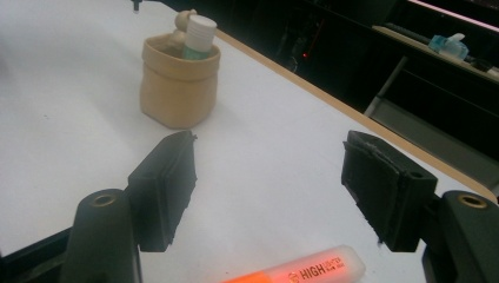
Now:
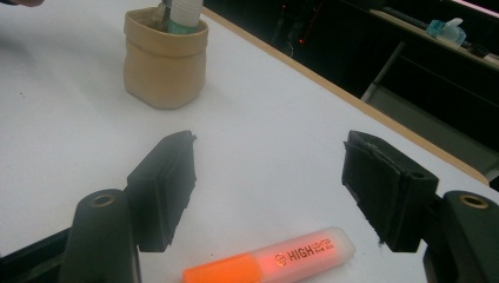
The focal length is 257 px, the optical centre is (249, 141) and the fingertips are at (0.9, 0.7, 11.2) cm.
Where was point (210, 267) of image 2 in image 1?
out of view
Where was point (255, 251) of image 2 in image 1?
[269, 270]
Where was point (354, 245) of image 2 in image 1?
[364, 264]
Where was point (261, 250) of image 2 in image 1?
[275, 269]
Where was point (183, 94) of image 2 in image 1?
[194, 115]
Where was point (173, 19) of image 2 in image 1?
[188, 45]
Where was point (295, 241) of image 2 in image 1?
[306, 259]
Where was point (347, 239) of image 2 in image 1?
[357, 258]
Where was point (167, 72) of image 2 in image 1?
[181, 95]
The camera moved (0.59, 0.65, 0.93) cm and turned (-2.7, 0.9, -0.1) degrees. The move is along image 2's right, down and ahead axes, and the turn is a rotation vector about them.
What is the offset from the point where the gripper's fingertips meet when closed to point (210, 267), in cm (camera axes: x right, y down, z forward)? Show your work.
Match in image 1: out of view, so can't triangulate
Depth by eye ≈ 14.3 cm
Right of the camera = (x − centre x) × depth / focal length = (210 − 249) × 14.3 / 257 = -2.2 cm
Down from the camera = (y − centre y) × depth / focal length = (267 − 141) × 14.3 / 257 = 7.0 cm
From the fingertips = (right, down, depth) − fingertips = (-2.2, 7.0, 14.3) − (0.9, 0.7, 11.2) = (-3.1, 6.3, 3.1) cm
Between the fingers? no
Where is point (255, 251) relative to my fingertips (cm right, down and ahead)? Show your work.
Match in image 1: (269, 270)
Lens distortion: small
Corrected for the turn = (269, 270) rotated by (2.7, -0.9, 0.1) degrees = (264, 255)
Shift in x = 264 − 255 = 9 px, too small to triangulate
Depth by eye ≈ 15.8 cm
Right of the camera = (x − centre x) × depth / focal length = (255 − 249) × 15.8 / 257 = 0.4 cm
Down from the camera = (y − centre y) × depth / focal length = (251 − 141) × 15.8 / 257 = 6.8 cm
From the fingertips = (right, down, depth) − fingertips = (0.4, 6.8, 15.8) − (0.9, 0.7, 11.2) = (-0.5, 6.1, 4.6) cm
Between the fingers? no
